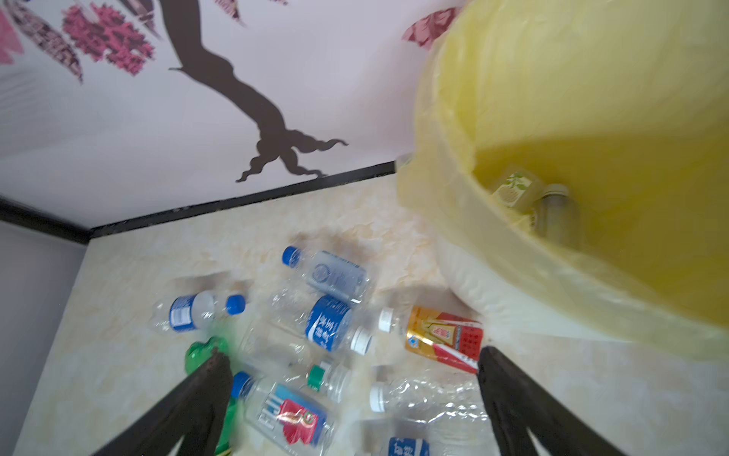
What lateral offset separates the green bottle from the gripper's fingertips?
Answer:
Left: 0.236 metres
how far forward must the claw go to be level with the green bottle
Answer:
0.203 metres
